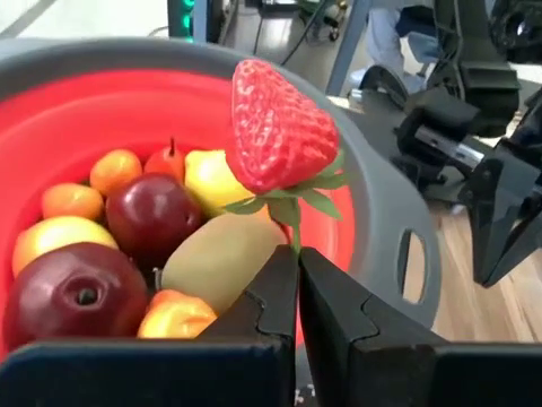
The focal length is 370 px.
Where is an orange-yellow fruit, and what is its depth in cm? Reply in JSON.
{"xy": [57, 232], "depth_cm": 15.9}
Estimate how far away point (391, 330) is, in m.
0.060
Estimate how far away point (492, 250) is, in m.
0.218
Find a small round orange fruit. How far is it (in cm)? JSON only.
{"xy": [117, 169], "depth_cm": 19.8}
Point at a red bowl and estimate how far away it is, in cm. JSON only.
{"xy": [29, 146], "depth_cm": 17.7}
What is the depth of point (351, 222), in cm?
15.8
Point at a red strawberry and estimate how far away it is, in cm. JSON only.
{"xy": [282, 146], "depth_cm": 9.3}
